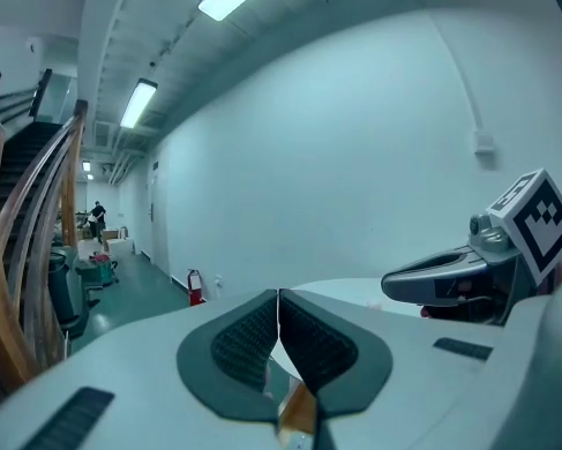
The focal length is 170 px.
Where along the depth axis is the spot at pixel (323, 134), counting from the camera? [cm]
88.5
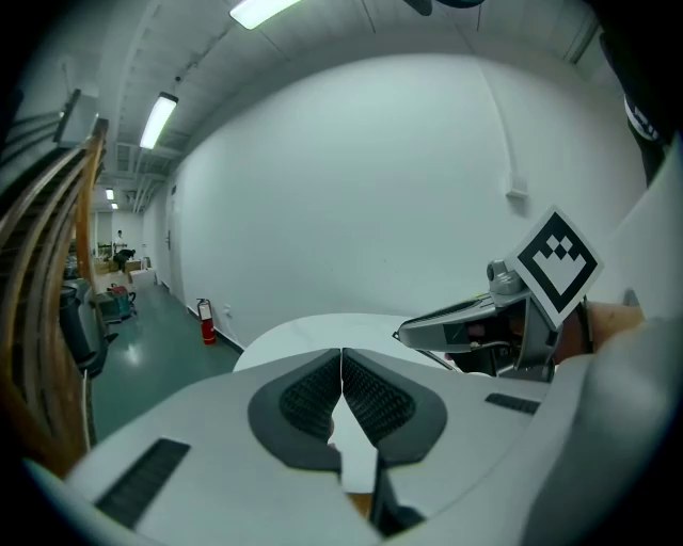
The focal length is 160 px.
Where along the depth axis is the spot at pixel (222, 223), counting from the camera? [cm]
115.6
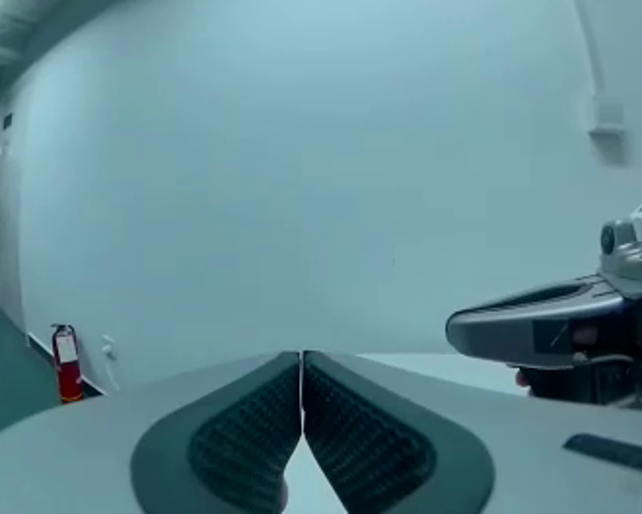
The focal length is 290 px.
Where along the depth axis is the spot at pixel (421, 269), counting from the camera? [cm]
74.1
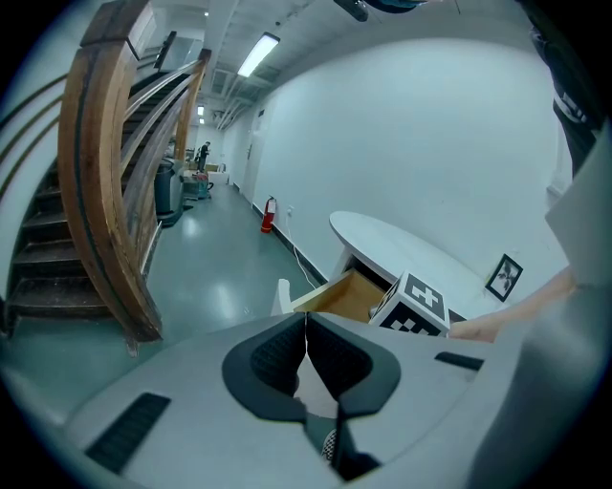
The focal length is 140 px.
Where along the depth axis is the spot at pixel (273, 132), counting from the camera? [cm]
194.9
